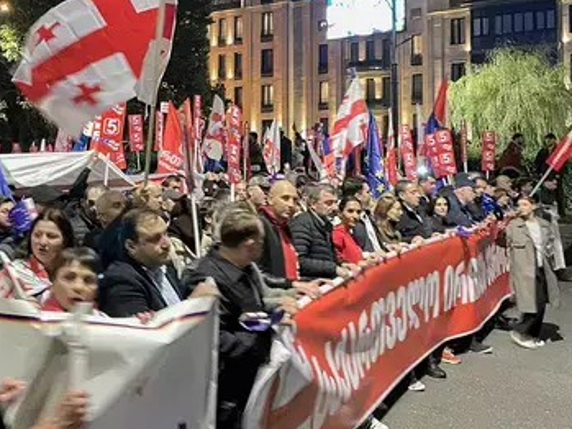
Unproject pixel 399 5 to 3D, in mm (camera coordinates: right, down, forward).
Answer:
(5944, -11036, 42571)

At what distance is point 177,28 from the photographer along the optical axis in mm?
32521

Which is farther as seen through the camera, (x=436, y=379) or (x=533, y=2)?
(x=533, y=2)

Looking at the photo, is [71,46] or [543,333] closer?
[71,46]

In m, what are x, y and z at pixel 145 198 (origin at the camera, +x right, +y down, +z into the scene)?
(-1.03, -0.11, 5.83)

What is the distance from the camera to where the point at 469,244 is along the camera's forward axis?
8899 mm

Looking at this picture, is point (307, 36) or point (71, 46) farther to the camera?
point (307, 36)

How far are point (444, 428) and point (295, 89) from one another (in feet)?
216

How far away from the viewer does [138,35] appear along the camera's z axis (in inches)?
226

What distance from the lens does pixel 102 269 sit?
4985 millimetres

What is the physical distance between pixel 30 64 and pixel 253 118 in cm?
6693

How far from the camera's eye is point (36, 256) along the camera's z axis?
4730mm

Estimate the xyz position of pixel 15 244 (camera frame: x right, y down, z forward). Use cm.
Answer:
(-211, 24, 615)

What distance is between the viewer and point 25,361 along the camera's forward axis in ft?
9.47

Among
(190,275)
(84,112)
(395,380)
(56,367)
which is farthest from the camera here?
(395,380)

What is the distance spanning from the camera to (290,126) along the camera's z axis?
71547 mm

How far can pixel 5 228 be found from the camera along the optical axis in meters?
6.89

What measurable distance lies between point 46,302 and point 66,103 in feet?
7.41

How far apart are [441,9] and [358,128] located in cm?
5343

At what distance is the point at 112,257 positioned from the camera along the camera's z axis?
4955 mm

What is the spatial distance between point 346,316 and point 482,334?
16.7ft

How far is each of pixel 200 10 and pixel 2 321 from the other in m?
32.4

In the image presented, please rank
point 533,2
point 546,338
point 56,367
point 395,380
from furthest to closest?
point 533,2 → point 546,338 → point 395,380 → point 56,367
